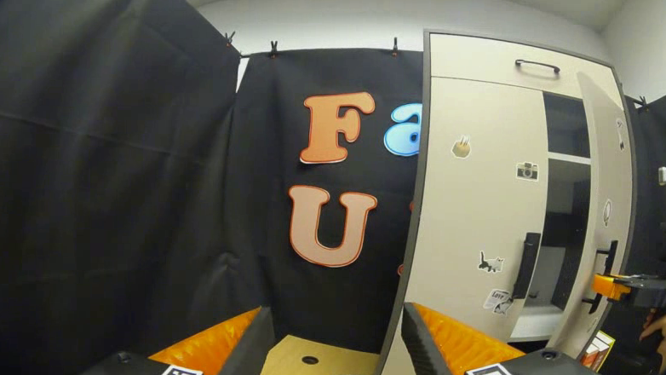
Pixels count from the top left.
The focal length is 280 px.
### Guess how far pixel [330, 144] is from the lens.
1.071 meters.

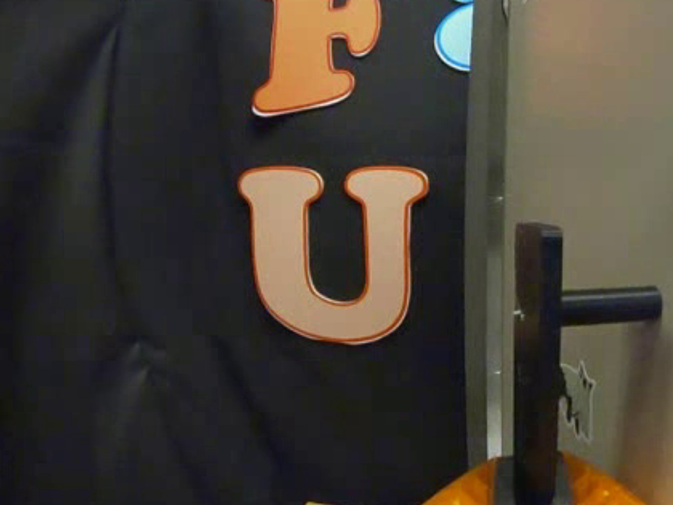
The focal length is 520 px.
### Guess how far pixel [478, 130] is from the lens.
0.302 meters.

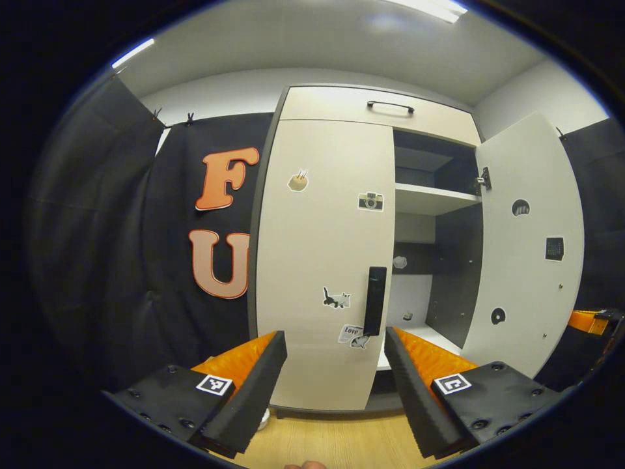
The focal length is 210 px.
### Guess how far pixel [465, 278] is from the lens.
0.418 meters.

